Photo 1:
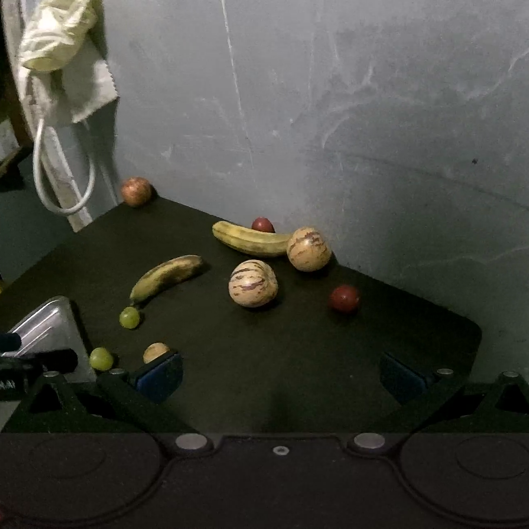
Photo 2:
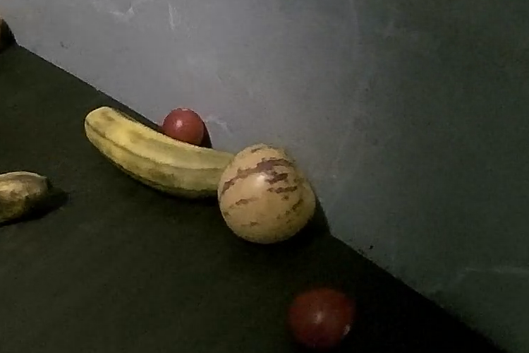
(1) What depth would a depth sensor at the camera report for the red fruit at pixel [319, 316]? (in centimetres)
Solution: 23.6 cm.
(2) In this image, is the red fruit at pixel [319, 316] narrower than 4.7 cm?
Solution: Yes.
